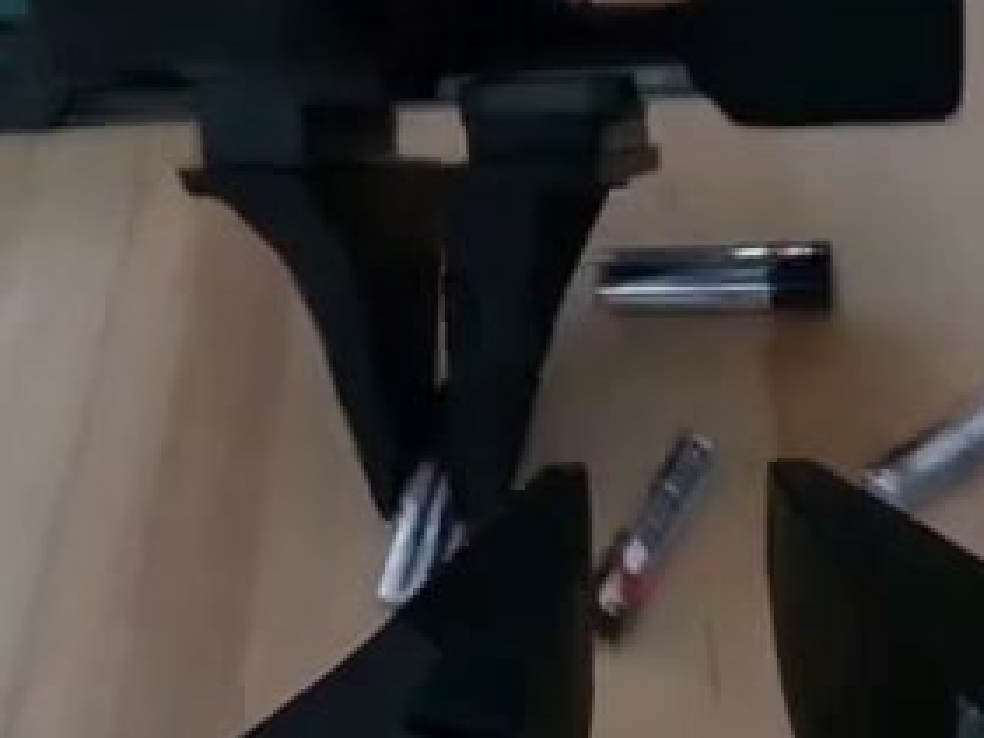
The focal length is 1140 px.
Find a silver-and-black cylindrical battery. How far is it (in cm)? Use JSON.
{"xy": [751, 274], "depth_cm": 24.4}
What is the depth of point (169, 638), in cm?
22.8
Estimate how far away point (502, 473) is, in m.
0.219
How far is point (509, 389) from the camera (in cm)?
21.2
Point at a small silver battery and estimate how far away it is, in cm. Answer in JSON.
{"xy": [940, 459], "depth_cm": 20.8}
